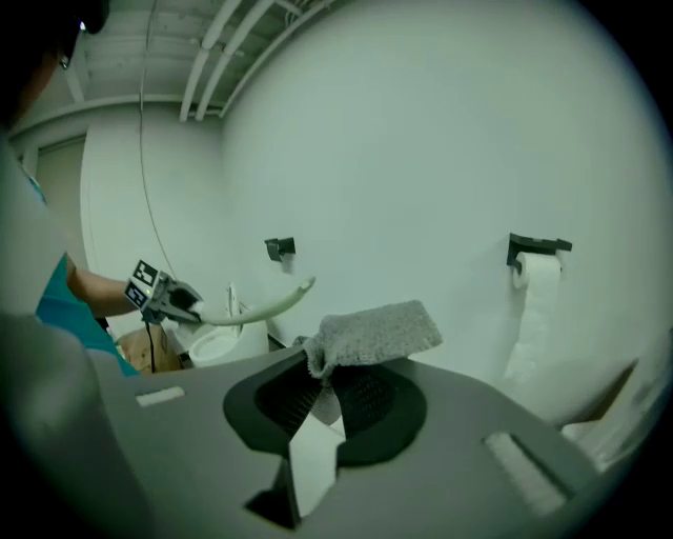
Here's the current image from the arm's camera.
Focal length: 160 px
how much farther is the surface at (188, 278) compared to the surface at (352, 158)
That's about 71.0 cm.

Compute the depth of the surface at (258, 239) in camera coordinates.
116.9 cm.

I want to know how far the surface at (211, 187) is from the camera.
That's 133.7 cm.

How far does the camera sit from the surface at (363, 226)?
About 61.6 cm.

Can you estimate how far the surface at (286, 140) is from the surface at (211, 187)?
Straight line: 118.0 cm.

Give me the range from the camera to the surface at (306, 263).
The depth is 88.4 cm.

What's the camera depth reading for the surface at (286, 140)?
Estimated at 73.7 cm.

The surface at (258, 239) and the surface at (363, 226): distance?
~89.6 cm

